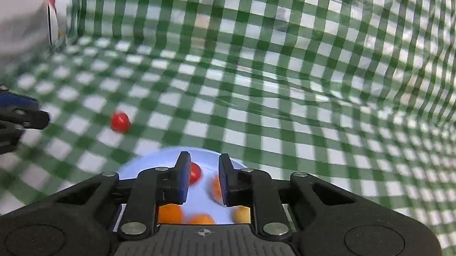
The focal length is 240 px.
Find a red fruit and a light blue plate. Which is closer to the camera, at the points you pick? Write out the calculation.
Red fruit: at (120, 122), depth ≈ 35.0 cm
Light blue plate: at (199, 202), depth ≈ 27.6 cm
Depths: 27.6 < 35.0
Closer to the camera: light blue plate
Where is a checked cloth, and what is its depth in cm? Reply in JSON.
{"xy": [259, 33], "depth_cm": 54.8}
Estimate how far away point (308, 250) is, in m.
0.046
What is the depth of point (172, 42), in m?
0.585
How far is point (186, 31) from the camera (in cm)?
57.0
